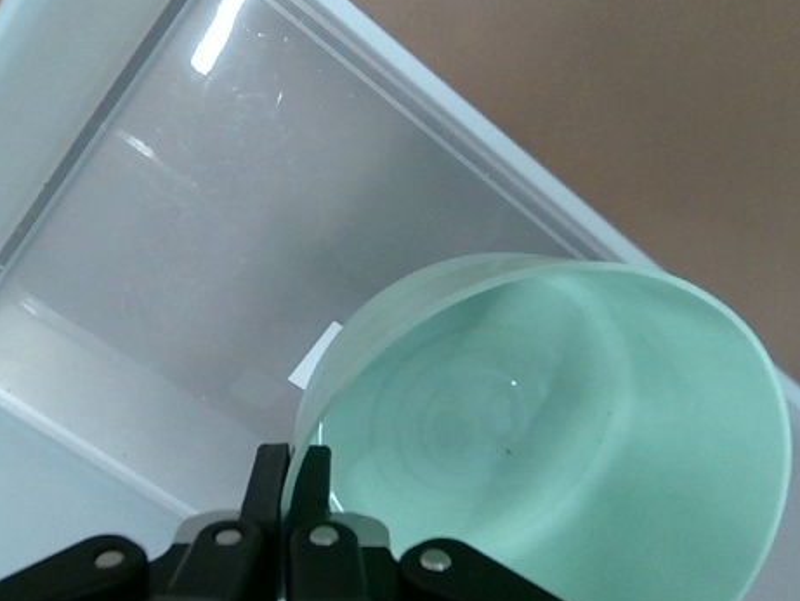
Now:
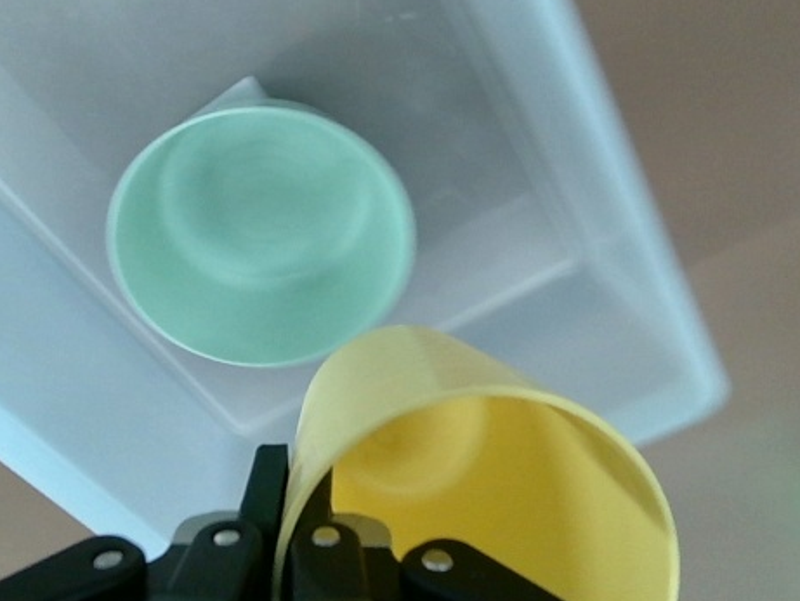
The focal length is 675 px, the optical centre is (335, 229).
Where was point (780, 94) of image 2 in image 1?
out of view
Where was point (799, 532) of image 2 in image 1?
out of view
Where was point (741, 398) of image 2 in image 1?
out of view
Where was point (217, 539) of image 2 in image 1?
on the gripper
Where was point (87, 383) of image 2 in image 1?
out of view
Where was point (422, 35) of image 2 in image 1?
[488, 233]
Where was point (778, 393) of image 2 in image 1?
out of view
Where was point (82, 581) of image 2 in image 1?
on the gripper
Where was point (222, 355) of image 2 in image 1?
out of view
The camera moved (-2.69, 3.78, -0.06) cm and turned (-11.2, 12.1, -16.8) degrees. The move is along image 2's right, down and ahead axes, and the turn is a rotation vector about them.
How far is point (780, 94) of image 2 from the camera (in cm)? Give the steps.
Match in image 1: out of view, so can't triangulate
Depth: about 30.4 cm
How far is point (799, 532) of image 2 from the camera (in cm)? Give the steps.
Match in image 1: out of view, so can't triangulate
Depth: about 46.8 cm
